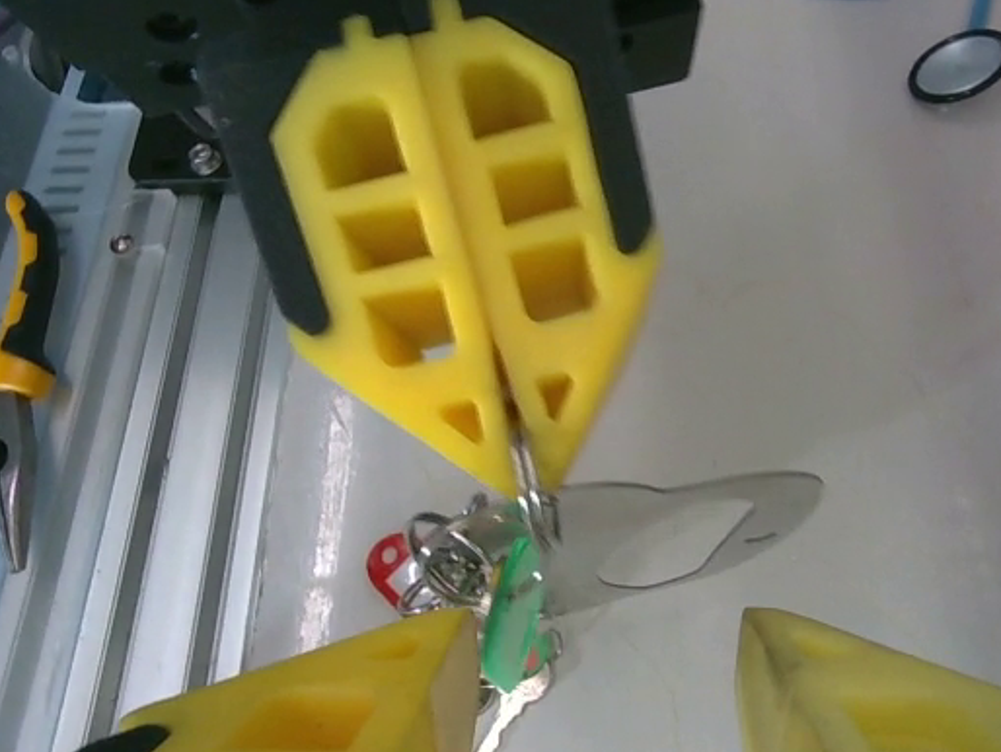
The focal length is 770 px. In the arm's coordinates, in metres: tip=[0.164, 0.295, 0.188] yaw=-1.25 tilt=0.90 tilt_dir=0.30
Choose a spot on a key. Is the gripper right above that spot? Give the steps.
Key: at (544, 676)
Where the gripper would land: (589, 700)
Error right in the image ≈ -0.016 m
Error up in the image ≈ 0.007 m
Image right, in the arm's axes = (cos(yaw), sin(yaw)) = (cos(-1.25), sin(-1.25)) = (0.315, -0.949)
Image up, in the arm's axes = (-sin(yaw), cos(yaw)) = (0.949, 0.315)
Move = error right × image right + error up × image up = -0.016 × (0.315, -0.949) + 0.007 × (0.949, 0.315) = (0.002, 0.017) m
Target = tip + move = (0.164, 0.295) + (0.002, 0.017) = (0.166, 0.312) m
Length of the move = √(0.002² + 0.017²) = 0.017 m
Lined up (within 0.02 m)? 0.017 < 0.02, so yes
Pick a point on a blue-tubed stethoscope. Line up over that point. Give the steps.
Blue-tubed stethoscope: at (972, 61)
Where the gripper would land: (589, 700)
Error right in the image ≈ 0.174 m
Error up in the image ≈ 0.273 m
Image right, in the arm's axes = (cos(yaw), sin(yaw)) = (cos(-1.25), sin(-1.25)) = (0.315, -0.949)
Image up, in the arm's axes = (-sin(yaw), cos(yaw)) = (0.949, 0.315)
Move = error right × image right + error up × image up = 0.174 × (0.315, -0.949) + 0.273 × (0.949, 0.315) = (0.314, -0.079) m
Target = tip + move = (0.164, 0.295) + (0.314, -0.079) = (0.478, 0.216) m
Length of the move = √(0.314² + (-0.079)²) = 0.324 m
Already lined up (within 0.02 m)? 0.324 ≥ 0.02, so no
